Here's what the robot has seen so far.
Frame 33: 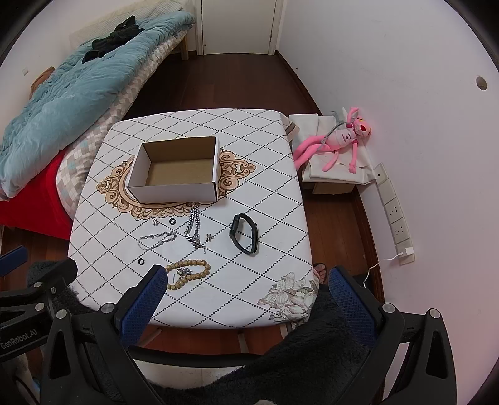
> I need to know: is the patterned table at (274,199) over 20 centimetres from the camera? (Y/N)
Y
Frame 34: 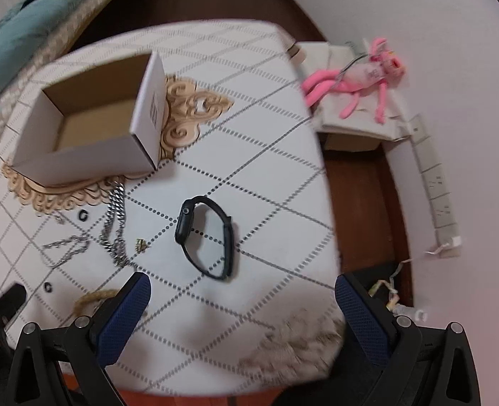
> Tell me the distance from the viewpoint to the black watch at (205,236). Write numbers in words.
Twenty centimetres
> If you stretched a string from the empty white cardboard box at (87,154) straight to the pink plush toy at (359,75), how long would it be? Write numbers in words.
Seventy-five centimetres
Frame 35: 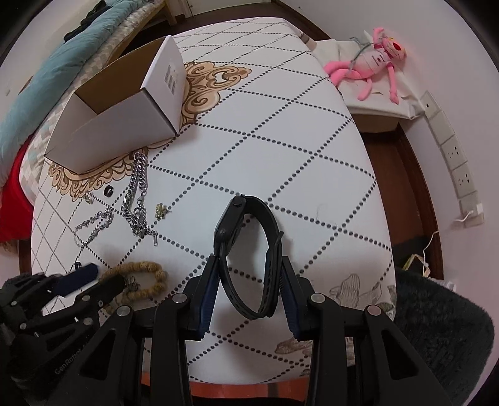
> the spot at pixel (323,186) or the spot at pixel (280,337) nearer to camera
The spot at pixel (280,337)
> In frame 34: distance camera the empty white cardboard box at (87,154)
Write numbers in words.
Sixteen centimetres
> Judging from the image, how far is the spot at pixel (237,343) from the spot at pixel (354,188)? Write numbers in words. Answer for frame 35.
Sixteen centimetres
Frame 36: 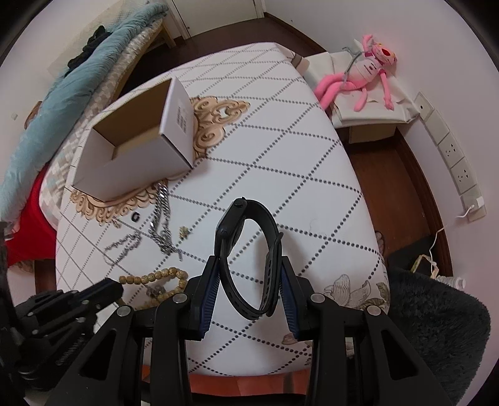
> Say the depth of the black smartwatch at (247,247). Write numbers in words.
Nineteen centimetres
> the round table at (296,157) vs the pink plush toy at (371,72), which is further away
The pink plush toy
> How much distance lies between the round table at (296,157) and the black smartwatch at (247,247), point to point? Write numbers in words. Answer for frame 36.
Eleven centimetres
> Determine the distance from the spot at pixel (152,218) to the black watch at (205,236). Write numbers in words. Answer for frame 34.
Six centimetres
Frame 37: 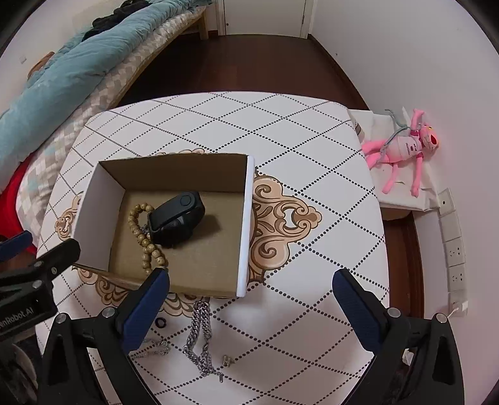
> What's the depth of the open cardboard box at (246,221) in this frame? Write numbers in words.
Fourteen centimetres
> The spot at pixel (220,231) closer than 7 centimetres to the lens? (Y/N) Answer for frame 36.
N
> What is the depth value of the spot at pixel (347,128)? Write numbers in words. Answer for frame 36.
Fifty-two centimetres
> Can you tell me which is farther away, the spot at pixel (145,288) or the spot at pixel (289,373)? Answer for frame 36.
The spot at pixel (145,288)
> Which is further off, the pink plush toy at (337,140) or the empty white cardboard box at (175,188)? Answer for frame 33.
The pink plush toy
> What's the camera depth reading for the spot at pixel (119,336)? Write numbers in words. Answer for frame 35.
Five centimetres
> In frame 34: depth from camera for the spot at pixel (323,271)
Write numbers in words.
Twenty centimetres
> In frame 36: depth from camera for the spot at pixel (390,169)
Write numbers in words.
Sixty centimetres
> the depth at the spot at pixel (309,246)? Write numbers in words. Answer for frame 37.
Twenty-one centimetres
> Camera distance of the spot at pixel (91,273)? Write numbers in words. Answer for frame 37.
Nineteen centimetres
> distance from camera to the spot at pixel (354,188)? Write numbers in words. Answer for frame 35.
Fourteen centimetres
